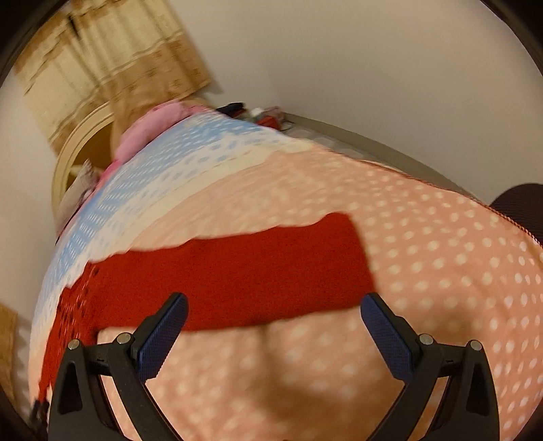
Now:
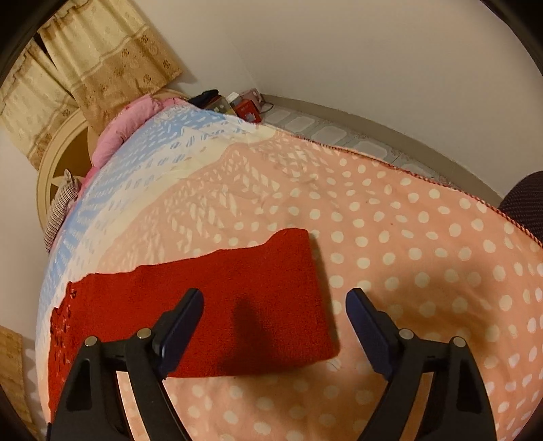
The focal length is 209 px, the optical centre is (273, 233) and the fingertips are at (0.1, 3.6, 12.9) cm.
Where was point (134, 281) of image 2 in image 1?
[185, 252]
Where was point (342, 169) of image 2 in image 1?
[370, 178]
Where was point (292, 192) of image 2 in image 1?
[333, 190]
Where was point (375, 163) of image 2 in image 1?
[395, 174]
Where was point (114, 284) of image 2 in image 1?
[154, 258]
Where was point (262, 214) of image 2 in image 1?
[310, 204]
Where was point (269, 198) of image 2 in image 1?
[315, 193]
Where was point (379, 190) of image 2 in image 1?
[399, 193]
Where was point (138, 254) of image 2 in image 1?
[186, 232]
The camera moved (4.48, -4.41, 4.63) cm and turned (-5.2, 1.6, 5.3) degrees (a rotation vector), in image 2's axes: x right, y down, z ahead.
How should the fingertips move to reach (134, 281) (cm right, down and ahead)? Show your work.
In image 1: (185, 252)
Lens distortion: too large to triangulate
Depth ≈ 19.9 cm
Right of the camera ≈ -16.2 cm
Down from the camera ≈ 5.6 cm
Offset = (right, down, depth) - fingertips = (-16.2, 5.6, 19.9) - (0.1, 3.6, 12.9) = (-16.3, 2.0, 7.0) cm
Between the fingers? no
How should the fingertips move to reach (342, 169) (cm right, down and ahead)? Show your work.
In image 1: (370, 178)
Lens distortion: too large to triangulate
Depth ≈ 20.7 cm
Right of the camera ≈ 7.3 cm
Down from the camera ≈ -6.8 cm
Offset = (right, down, depth) - fingertips = (7.3, -6.8, 20.7) - (0.1, 3.6, 12.9) = (7.2, -10.4, 7.8) cm
Between the fingers? no
